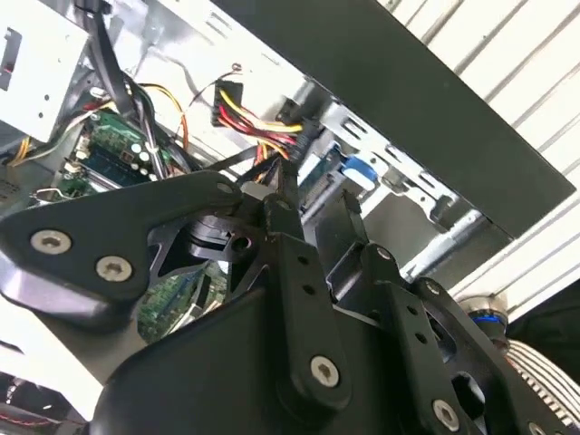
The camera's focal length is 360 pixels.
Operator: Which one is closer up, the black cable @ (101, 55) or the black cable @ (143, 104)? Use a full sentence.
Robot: Of the black cable @ (101, 55) and the black cable @ (143, 104), the shallower in depth is the black cable @ (101, 55).
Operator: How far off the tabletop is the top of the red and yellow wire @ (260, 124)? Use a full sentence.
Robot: The top of the red and yellow wire @ (260, 124) is 17.6 cm above the tabletop.
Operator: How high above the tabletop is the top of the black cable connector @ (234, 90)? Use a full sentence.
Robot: The top of the black cable connector @ (234, 90) is 14.0 cm above the tabletop.
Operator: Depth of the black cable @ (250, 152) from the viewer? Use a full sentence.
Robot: The black cable @ (250, 152) sits 29.7 cm from the camera.
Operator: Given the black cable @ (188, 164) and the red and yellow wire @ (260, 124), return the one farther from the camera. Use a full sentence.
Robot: For the black cable @ (188, 164) versus the red and yellow wire @ (260, 124), the deeper object is the black cable.
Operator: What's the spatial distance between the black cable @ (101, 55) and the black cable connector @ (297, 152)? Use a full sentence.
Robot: Between the black cable @ (101, 55) and the black cable connector @ (297, 152), the distance is 11.9 cm.
